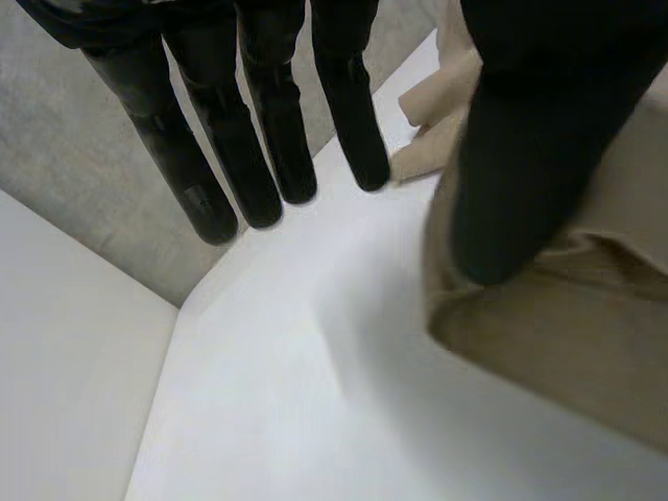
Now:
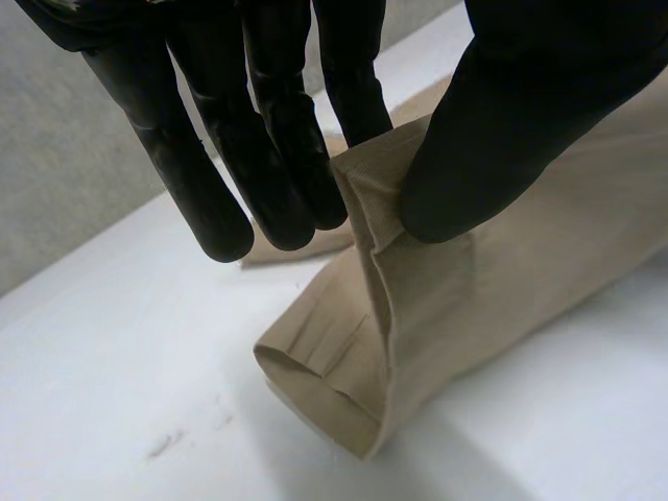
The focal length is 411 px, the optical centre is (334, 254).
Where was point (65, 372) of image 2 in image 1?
[277, 373]
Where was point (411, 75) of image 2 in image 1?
out of view
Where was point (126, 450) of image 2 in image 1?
out of view
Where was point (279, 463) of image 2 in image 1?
out of view
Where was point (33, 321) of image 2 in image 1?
[231, 301]
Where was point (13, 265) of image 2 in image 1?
[205, 242]
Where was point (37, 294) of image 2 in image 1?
[231, 269]
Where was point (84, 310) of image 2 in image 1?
[285, 277]
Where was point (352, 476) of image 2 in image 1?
out of view
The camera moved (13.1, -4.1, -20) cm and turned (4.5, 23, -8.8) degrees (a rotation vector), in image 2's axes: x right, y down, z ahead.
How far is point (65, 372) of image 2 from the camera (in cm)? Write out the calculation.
In image 1: (277, 373)
Lens distortion: small
Corrected for the turn = (277, 373) rotated by (-4.5, -23, 8.8) degrees = (58, 406)
Disparity in y = 406 - 372 = 34 px
Pixels from centre = 406 - 254 = 152 px
Depth = (focal length · move down - pixels from centre · move ahead) / disparity = (411 · (-4.1) - 152 · (-20)) / 34 = (-1685.1 - (-3040)) / 34 = 1354.9 / 34 = 39.9 cm
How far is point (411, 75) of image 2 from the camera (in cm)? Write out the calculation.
In image 1: out of view, so can't triangulate
Estimated depth ≈ 67.7 cm
